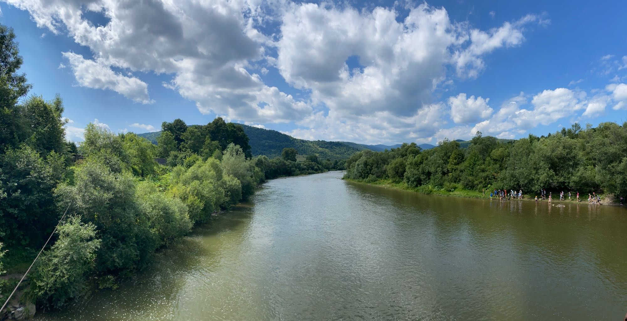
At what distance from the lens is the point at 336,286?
1544 centimetres

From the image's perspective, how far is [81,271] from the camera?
12.9m

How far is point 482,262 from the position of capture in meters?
18.8

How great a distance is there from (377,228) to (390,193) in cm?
3065

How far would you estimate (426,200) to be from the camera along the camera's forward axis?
46594 millimetres

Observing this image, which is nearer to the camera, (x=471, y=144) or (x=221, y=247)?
(x=221, y=247)

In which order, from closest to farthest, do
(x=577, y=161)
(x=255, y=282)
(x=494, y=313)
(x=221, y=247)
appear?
1. (x=494, y=313)
2. (x=255, y=282)
3. (x=221, y=247)
4. (x=577, y=161)

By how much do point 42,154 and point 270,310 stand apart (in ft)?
71.4

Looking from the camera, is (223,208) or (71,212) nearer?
(71,212)

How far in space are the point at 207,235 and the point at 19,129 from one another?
14.7m

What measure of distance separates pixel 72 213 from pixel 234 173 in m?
28.5

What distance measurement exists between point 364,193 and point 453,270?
38.0 meters

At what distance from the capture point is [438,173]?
57.4 metres

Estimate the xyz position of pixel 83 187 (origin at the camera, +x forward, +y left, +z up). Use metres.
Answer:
(15.43, 12.93, -1.52)

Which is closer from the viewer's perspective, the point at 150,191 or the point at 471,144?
the point at 150,191

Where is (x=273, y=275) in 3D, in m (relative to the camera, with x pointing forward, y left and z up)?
(16.91, 2.46, -7.10)

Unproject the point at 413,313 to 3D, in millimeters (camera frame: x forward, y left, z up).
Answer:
(12852, -4675, -7156)

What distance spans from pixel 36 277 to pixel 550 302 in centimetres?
2422

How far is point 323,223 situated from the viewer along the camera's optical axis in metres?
30.1

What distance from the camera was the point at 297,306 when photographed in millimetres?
13500

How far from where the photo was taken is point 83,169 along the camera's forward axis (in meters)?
15.8

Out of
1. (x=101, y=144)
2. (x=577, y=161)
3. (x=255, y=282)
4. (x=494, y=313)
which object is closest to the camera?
(x=494, y=313)

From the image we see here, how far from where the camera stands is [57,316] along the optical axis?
39.9 feet
